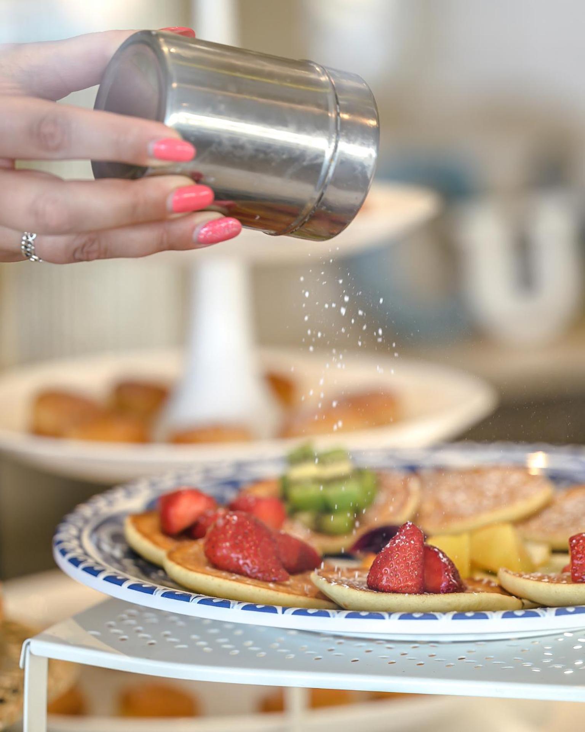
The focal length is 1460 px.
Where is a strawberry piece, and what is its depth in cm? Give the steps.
Pixel: (244, 548)
Opposite edges: (211, 526), (288, 577)
Apparent span = sqrt((288 - 211)**2 + (577 - 526)**2) = 92 px
Actual span ~ 3.5 cm
Depth = focal length * actual span / apparent span = 1460 * 3.5 / 92 = 55.5 cm
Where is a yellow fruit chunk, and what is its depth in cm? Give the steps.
Pixel: (499, 549)
Opposite edges: (471, 537), (533, 562)
Apparent span = sqrt((533 - 471)**2 + (562 - 537)**2) = 67 px
Actual span ~ 2.7 cm
Depth = focal length * actual span / apparent span = 1460 * 2.7 / 67 = 58.8 cm
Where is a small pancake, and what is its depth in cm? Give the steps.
Pixel: (393, 602)
Opposite edges: (315, 585), (521, 604)
Apparent span = sqrt((521 - 315)**2 + (604 - 585)**2) = 207 px
Actual span ~ 7.3 cm
Depth = focal length * actual span / apparent span = 1460 * 7.3 / 207 = 51.5 cm
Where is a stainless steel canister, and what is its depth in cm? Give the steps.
Pixel: (253, 129)
Opposite edges: (110, 64), (369, 182)
Apparent span = sqrt((369 - 110)**2 + (182 - 64)**2) = 285 px
Actual span ~ 9.4 cm
Depth = focal length * actual span / apparent span = 1460 * 9.4 / 285 = 48.2 cm
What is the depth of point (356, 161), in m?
0.500
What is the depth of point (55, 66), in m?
0.524
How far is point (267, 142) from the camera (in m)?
0.480
